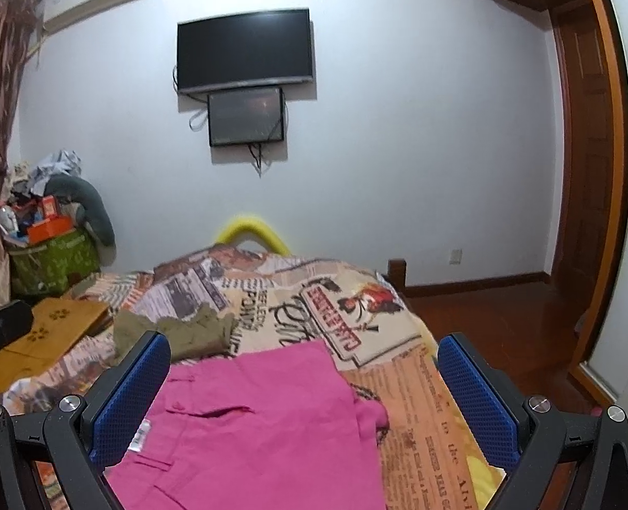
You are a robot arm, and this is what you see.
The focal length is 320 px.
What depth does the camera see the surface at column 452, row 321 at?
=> 1.69 meters.
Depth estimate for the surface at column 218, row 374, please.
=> 0.53 meters.
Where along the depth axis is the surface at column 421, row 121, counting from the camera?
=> 1.64 meters.
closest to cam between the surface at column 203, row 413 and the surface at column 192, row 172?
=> The surface at column 203, row 413.
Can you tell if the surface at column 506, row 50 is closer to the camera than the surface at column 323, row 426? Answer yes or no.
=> No.
